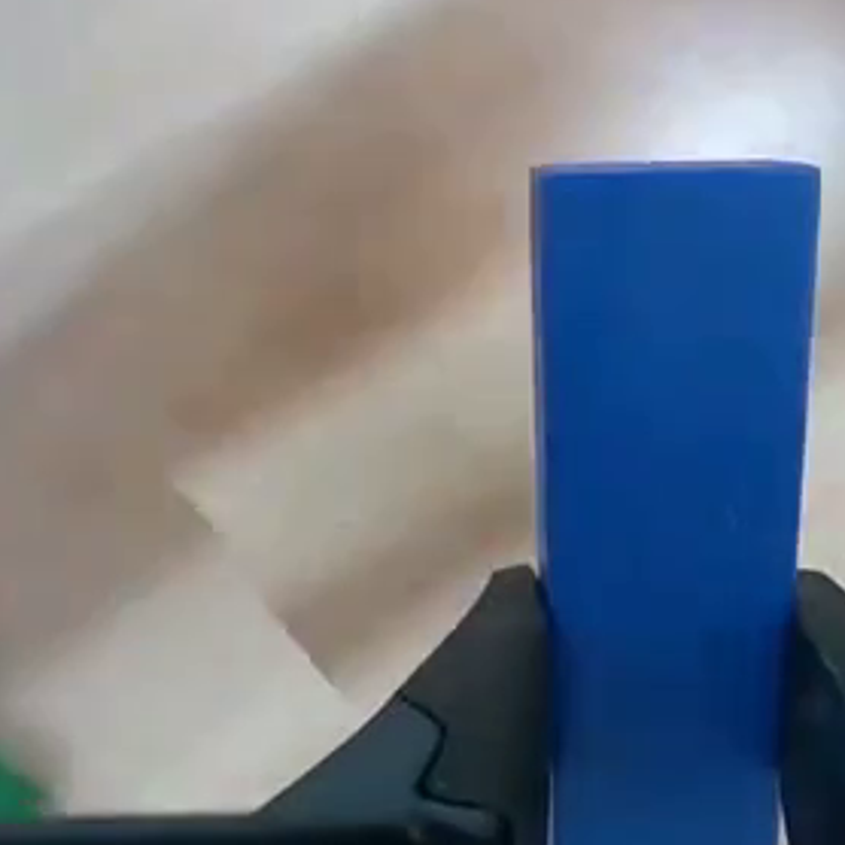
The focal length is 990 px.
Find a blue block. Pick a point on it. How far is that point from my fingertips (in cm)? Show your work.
Where the fingertips would meet: at (650, 628), depth ≈ 11.0 cm
Blue block: at (670, 244), depth ≈ 8.1 cm
Ahead = object depth - fingertip depth = 8.1 - 11.0 = -2.9 cm
Right of the fingertips ≈ -0.1 cm
Down from the fingertips ≈ -3.6 cm
Total distance = sqrt(ahead^2 + right^2 + down^2) = sqrt((-2.9)^2 + (-0.1)^2 + (-3.6)^2) = 4.6 cm
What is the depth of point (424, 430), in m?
0.167
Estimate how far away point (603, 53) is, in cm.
16.1
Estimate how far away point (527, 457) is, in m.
0.172
